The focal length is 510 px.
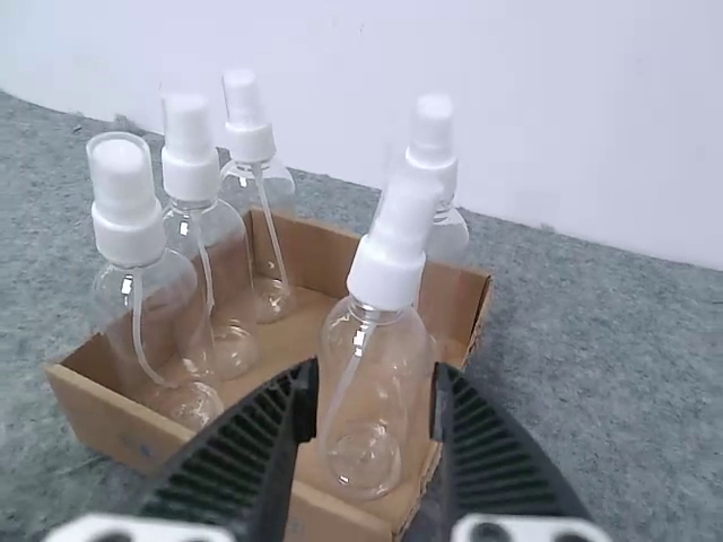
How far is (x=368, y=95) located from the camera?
1.305 feet

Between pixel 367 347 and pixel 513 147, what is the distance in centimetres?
25.9

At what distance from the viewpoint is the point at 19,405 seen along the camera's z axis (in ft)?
0.837

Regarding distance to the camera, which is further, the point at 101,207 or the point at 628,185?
the point at 628,185

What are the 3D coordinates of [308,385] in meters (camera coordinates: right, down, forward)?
(-0.014, 0.026, 0.114)

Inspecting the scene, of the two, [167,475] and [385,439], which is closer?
[167,475]

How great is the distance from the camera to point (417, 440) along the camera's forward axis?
25.4 centimetres

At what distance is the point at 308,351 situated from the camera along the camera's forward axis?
294mm

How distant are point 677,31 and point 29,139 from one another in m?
0.527

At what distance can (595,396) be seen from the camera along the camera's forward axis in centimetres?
28.3

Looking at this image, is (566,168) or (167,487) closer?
(167,487)

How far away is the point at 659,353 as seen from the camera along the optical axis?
12.17 inches

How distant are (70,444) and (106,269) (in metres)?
0.109

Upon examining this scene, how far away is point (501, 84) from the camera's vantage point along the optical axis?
1.181 feet

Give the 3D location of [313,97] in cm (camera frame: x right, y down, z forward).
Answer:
(-4.8, -14.2, 41.5)

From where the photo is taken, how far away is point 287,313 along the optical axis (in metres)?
0.316

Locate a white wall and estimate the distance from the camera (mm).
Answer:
(565, 90), 348 mm

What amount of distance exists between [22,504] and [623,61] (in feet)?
1.331
